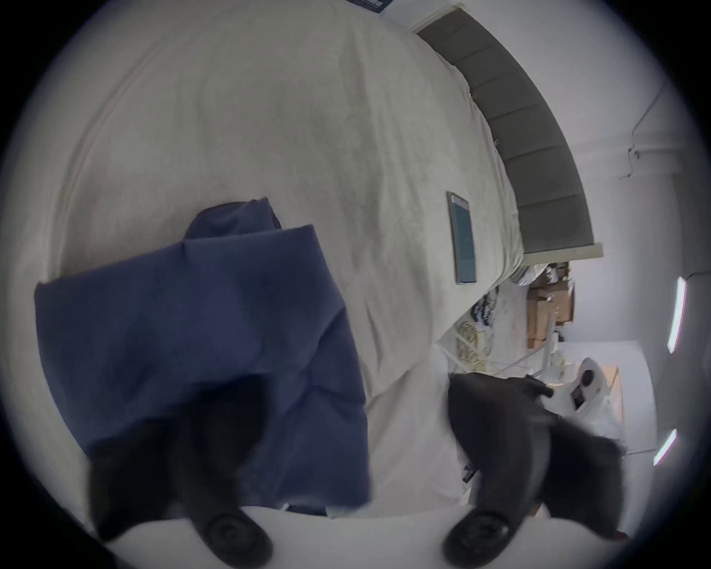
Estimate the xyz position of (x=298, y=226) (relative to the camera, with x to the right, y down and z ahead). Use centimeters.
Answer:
(-4.6, -4.8, 16.3)

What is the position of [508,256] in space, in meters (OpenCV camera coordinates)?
(0.459, -0.087, 0.522)

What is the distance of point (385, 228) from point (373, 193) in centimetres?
4.1

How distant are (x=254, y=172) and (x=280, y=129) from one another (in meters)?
0.054

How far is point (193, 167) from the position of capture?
4.26 inches

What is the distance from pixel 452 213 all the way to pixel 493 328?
1.947m

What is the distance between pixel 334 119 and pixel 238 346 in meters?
0.231

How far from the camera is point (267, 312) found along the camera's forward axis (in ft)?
0.335

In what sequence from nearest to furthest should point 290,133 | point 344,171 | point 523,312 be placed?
point 290,133, point 344,171, point 523,312

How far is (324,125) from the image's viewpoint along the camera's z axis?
0.176m

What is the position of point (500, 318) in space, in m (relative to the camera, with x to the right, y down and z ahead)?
(1.558, 0.353, 1.915)

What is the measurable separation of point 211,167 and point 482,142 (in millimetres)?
696

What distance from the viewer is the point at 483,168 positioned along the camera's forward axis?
1.467 ft

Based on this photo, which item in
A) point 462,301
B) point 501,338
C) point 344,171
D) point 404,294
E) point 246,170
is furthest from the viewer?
point 501,338

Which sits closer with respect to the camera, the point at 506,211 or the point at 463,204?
the point at 463,204

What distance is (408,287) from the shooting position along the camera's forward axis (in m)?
0.243

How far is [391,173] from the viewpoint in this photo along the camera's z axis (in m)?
0.232

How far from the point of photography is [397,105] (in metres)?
0.252

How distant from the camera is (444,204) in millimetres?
315

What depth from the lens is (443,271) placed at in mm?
304

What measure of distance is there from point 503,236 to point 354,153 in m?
0.526

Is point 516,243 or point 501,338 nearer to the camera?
point 516,243

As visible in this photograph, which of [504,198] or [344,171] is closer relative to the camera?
[344,171]
